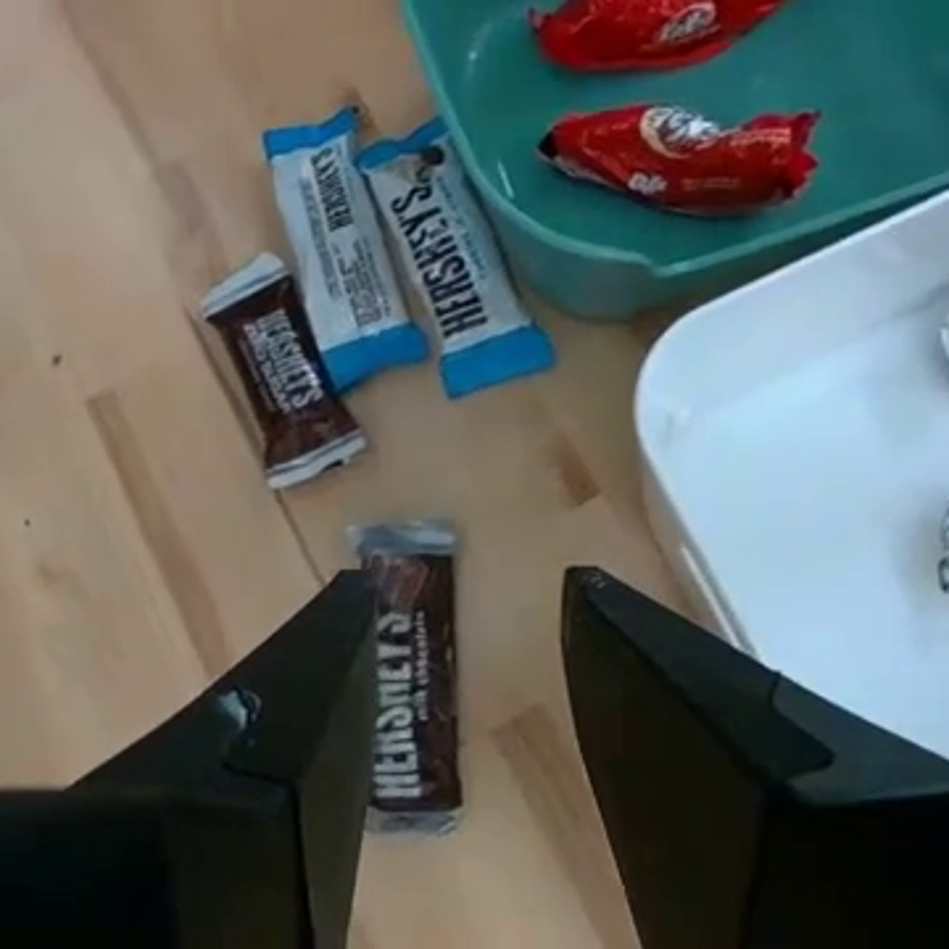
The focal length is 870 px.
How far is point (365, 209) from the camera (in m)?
0.272
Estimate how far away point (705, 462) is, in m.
0.248
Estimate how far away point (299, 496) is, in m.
0.269
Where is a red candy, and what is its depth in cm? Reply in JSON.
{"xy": [705, 170], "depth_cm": 24.4}
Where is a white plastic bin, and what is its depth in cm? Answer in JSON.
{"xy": [815, 433], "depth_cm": 24.4}
